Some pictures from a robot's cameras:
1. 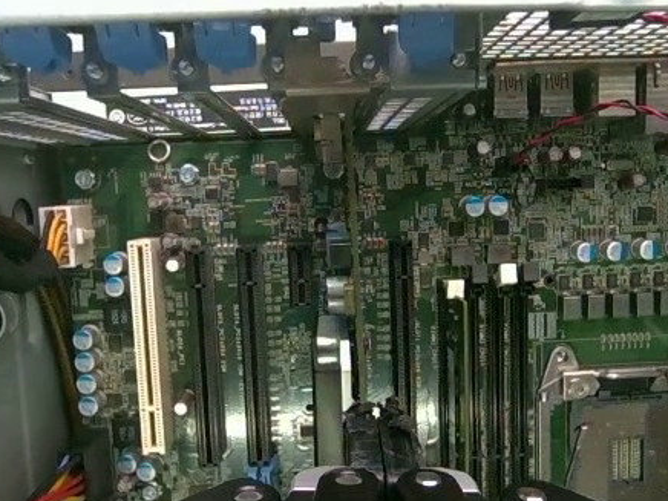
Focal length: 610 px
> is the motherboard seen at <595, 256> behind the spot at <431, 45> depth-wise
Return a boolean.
true
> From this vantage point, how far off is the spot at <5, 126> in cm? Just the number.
17.3
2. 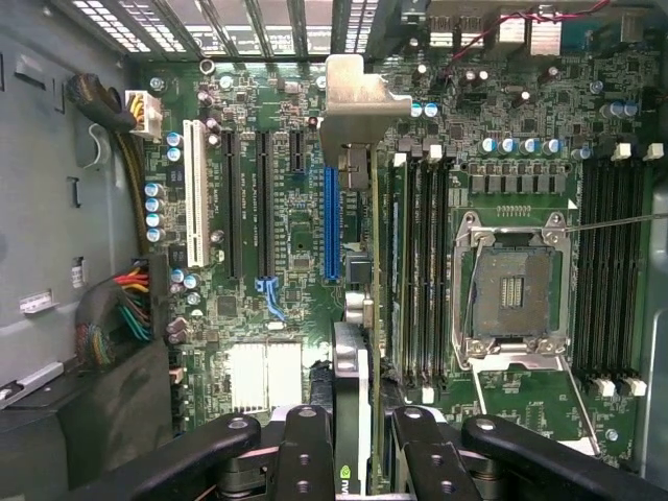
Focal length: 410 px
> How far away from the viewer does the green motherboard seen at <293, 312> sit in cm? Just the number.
26.2
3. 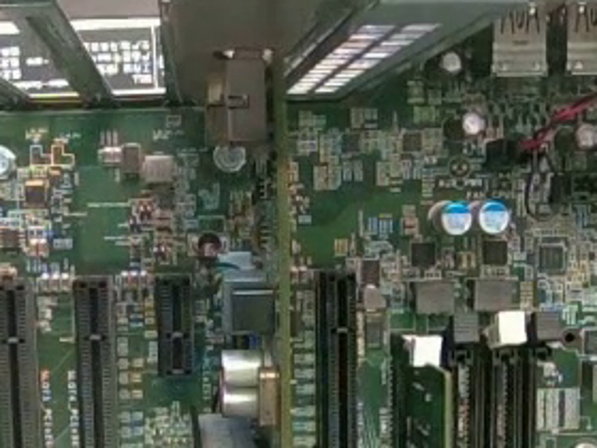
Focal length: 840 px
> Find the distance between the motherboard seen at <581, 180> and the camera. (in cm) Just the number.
22.2
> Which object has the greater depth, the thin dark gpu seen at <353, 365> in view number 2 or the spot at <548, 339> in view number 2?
spot at <548, 339> in view number 2
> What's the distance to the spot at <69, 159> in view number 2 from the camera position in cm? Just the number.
19.1
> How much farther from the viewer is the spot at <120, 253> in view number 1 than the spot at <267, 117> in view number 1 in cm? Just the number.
3.9
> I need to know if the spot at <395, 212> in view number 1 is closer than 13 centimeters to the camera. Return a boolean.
false
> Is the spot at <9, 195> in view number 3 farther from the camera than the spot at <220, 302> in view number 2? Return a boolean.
false
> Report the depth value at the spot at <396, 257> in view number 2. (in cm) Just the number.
25.8
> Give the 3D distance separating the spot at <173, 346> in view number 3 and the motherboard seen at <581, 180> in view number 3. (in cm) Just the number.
11.1
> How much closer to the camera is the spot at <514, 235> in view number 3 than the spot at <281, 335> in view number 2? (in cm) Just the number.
3.7
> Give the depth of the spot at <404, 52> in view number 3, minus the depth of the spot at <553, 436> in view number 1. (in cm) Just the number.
-10.6
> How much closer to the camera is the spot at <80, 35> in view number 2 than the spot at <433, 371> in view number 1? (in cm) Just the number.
5.4
